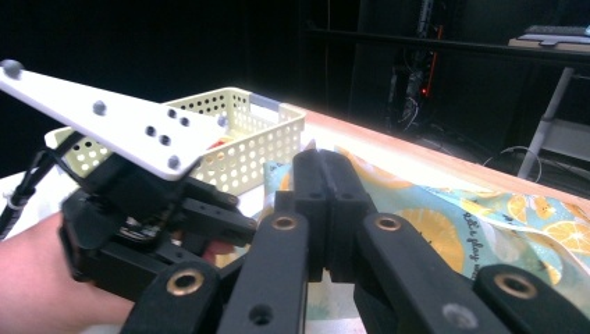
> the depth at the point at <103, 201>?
Around 5.9 in.
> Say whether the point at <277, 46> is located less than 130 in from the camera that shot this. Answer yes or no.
yes
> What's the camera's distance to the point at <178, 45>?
The depth is 42.4 in.
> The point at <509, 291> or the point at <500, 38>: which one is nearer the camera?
The point at <509, 291>, it seems.
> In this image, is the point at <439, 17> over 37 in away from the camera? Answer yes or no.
yes
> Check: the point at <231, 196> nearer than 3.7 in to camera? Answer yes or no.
no
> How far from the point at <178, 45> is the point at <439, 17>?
Around 58.8 in.
